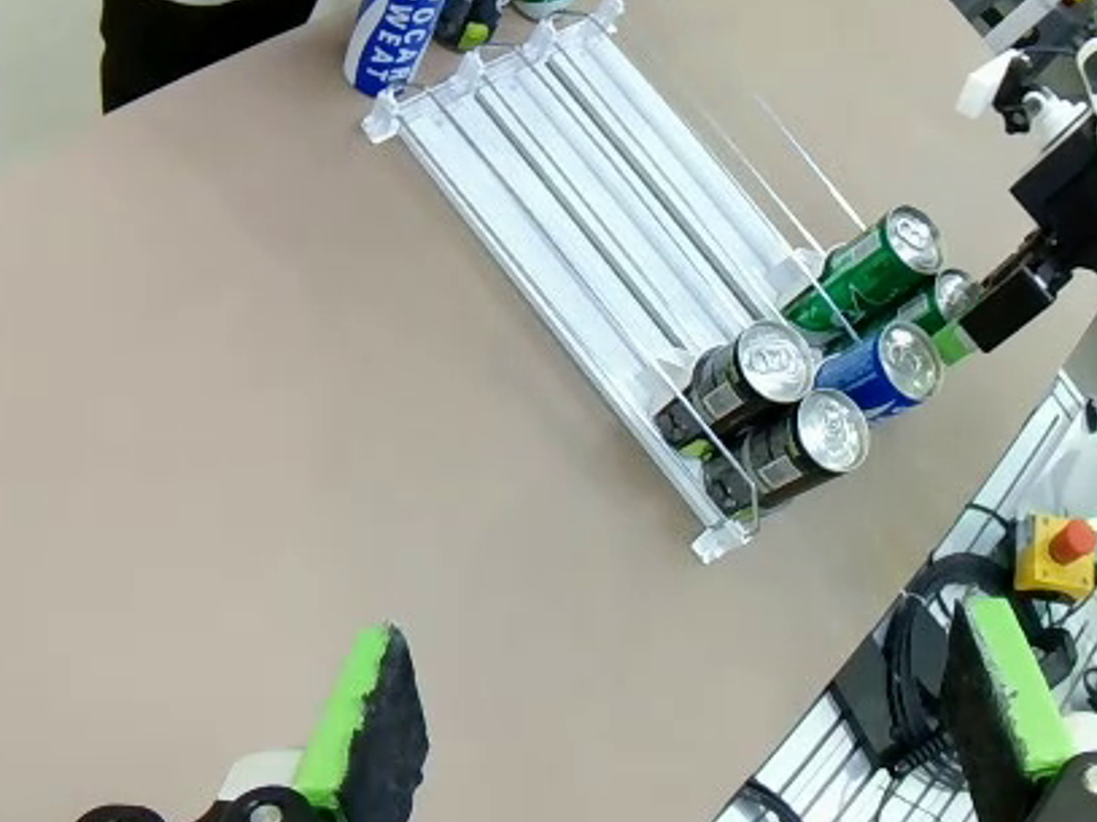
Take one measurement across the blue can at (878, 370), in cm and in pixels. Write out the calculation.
Real span ≈ 5.0 cm
Endpoints: (861, 340), (902, 410)
Span in the image = √((902 - 861)² + (410 - 340)²) = 81 px
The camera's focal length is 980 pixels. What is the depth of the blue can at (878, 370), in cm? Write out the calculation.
Depth = focal length × real span / span in the image = 980 × 5.0 / 81 = 60.5 cm
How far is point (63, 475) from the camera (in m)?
0.487
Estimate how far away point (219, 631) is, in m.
0.496
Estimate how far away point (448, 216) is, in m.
0.648
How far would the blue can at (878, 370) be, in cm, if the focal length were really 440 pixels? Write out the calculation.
Depth = focal length × real span / span in the image = 440 × 5.0 / 81 = 27.2 cm
